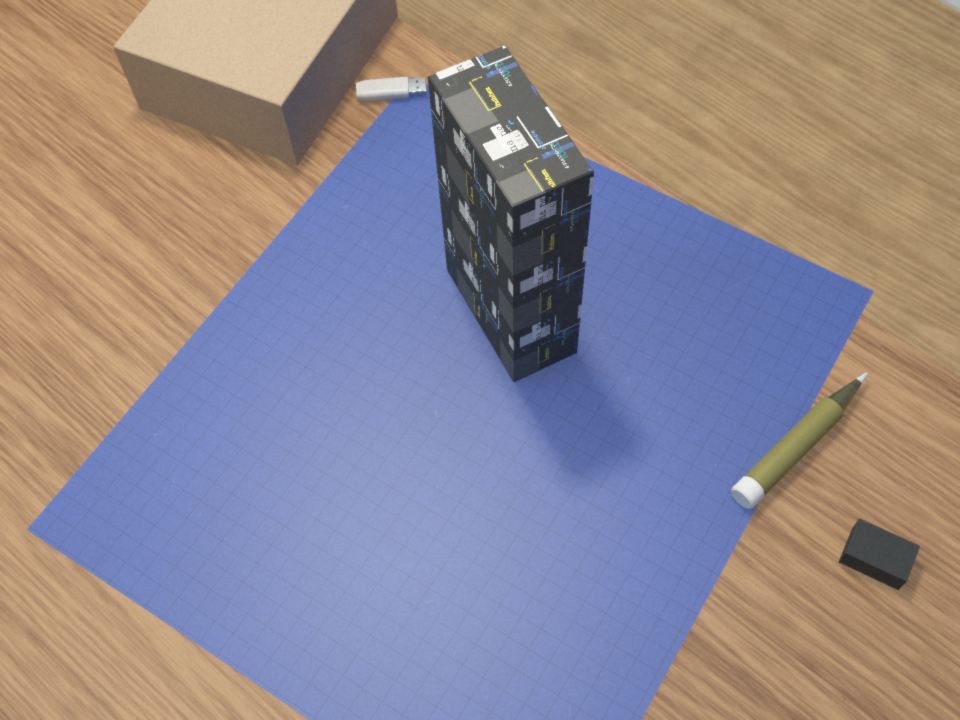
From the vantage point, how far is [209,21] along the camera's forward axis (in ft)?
2.45

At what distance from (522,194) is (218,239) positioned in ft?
0.93

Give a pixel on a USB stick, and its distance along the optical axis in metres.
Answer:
(390, 89), 0.781 metres

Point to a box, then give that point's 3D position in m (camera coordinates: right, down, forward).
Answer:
(511, 209), at (0.015, -0.070, 0.527)

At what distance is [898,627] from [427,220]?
37.3cm

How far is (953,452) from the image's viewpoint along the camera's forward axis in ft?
2.13

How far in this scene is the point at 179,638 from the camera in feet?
2.00

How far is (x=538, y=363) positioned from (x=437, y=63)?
25.8cm

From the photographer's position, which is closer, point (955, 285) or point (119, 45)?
point (119, 45)

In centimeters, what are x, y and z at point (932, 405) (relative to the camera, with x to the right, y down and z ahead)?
(26.5, 2.7, 66.4)

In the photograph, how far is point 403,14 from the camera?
5.519ft

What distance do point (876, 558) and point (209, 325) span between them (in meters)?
0.41

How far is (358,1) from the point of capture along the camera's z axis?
29.82 inches

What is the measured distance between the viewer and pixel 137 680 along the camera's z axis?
1.971 ft

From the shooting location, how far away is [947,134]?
154.4 centimetres

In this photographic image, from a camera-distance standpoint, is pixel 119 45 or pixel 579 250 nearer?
pixel 579 250

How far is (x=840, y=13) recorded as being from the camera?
1.66 m

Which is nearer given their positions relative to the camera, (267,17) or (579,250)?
(579,250)

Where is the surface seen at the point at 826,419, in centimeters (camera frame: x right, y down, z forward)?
(19.7, 3.4, 64.5)
